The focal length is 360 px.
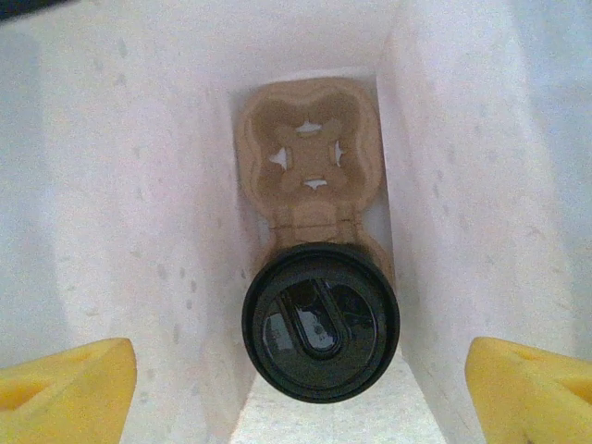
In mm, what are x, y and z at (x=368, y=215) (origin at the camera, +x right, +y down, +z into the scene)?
(53, -2, 279)

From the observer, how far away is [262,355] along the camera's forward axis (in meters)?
0.193

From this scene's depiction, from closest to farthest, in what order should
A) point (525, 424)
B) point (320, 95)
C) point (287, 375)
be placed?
point (525, 424) → point (287, 375) → point (320, 95)

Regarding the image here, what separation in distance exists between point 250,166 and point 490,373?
8.52 inches

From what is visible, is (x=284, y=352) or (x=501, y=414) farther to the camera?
(x=284, y=352)

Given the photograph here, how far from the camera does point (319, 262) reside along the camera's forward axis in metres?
0.191

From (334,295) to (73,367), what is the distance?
13.1 centimetres

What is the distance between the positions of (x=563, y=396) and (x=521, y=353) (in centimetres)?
1.6

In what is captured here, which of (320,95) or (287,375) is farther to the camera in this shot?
(320,95)

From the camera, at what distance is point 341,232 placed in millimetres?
269

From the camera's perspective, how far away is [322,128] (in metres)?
0.288

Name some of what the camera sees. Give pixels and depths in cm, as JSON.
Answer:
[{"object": "brown pulp carrier", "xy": [310, 153], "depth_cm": 29.4}]

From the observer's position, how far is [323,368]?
0.190m

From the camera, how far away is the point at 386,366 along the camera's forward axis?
7.34 inches

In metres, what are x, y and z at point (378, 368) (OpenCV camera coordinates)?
(0.041, 0.078, 0.188)

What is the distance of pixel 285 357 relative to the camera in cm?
19.2

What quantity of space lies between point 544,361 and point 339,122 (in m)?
0.228

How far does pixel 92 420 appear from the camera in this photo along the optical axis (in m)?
0.075
